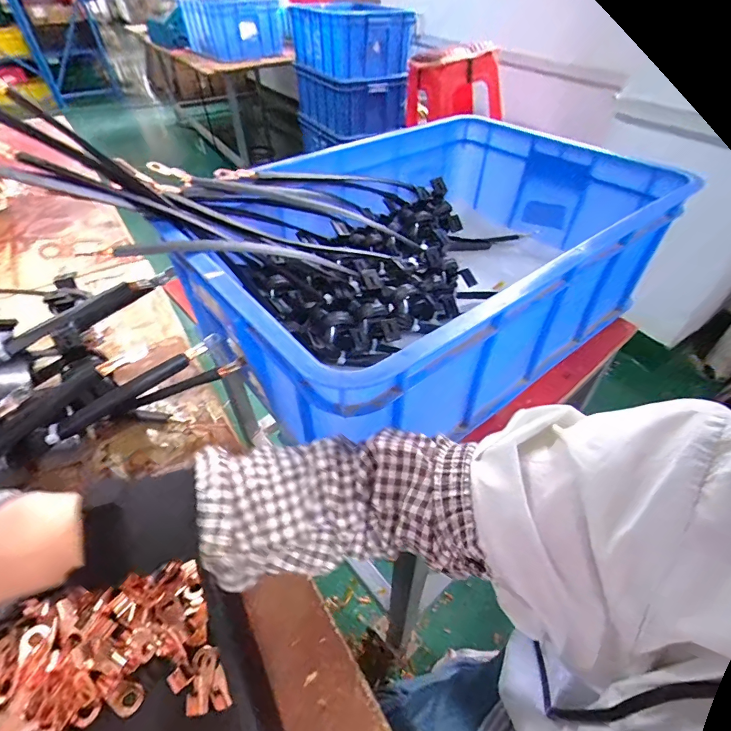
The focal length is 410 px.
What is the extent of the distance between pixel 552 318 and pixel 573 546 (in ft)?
1.084

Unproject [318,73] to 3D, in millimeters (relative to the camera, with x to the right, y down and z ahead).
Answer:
(-258, -1610, 2238)

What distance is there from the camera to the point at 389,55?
90.17 inches

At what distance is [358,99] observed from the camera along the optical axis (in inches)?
86.98

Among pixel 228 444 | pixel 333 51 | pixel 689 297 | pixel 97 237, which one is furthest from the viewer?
pixel 333 51

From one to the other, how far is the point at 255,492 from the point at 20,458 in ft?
1.008

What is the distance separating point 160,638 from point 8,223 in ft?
3.170

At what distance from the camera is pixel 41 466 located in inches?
16.88

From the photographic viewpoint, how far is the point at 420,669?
2.918 feet

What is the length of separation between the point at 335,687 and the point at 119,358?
0.350 meters

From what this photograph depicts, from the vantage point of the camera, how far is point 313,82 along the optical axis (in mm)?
2313

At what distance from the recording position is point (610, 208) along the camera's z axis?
0.602 meters

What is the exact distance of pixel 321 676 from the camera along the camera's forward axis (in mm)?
316

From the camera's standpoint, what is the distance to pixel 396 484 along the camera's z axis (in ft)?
0.832

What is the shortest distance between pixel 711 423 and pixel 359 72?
271.9cm

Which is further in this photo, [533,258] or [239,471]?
[533,258]

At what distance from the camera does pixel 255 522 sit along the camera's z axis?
252 millimetres

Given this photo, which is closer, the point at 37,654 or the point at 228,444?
the point at 37,654

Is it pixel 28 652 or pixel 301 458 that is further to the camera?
pixel 28 652

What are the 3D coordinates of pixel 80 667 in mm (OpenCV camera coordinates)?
(-212, 225, 303)

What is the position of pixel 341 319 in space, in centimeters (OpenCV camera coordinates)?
(-3.1, -5.8, 51.5)

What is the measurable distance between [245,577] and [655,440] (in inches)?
9.37

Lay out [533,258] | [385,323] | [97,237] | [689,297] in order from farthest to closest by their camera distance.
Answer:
[689,297]
[97,237]
[533,258]
[385,323]
